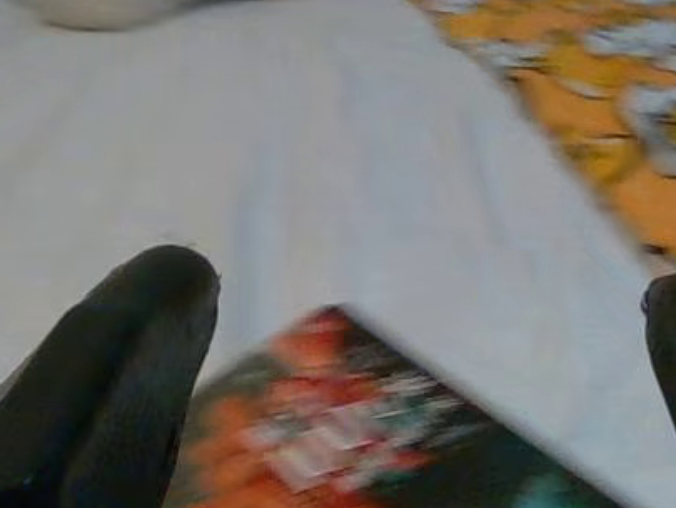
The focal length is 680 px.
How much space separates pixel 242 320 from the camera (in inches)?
15.94

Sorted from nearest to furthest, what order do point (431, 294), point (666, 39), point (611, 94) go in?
1. point (431, 294)
2. point (611, 94)
3. point (666, 39)

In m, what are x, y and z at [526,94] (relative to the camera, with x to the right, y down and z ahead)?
(0.192, -0.162, 0.678)

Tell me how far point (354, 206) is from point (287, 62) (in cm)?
35.6

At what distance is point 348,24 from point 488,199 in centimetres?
50.0

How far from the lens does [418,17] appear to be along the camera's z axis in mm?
931

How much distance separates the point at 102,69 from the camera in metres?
0.824

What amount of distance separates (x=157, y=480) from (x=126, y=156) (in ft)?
1.862

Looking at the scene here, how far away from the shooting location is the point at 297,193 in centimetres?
53.8

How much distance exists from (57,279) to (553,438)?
325 mm

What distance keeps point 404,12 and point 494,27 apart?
146 mm

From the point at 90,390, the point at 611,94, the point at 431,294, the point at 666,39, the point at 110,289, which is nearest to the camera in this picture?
the point at 90,390

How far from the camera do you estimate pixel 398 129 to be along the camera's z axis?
2.069ft

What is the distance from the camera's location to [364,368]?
0.353 meters

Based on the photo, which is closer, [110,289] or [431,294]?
[110,289]

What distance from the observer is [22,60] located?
2.845 ft

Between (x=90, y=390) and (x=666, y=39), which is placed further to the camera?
(x=666, y=39)

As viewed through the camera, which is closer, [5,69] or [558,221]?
[558,221]

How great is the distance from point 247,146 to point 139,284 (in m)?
0.540

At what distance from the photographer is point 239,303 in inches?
16.54

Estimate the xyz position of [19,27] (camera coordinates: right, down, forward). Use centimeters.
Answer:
(-45.5, -32.3, 98.0)

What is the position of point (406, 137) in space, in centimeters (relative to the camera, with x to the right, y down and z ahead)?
(6.2, -10.5, 61.2)

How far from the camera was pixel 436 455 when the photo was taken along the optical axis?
12.08 inches
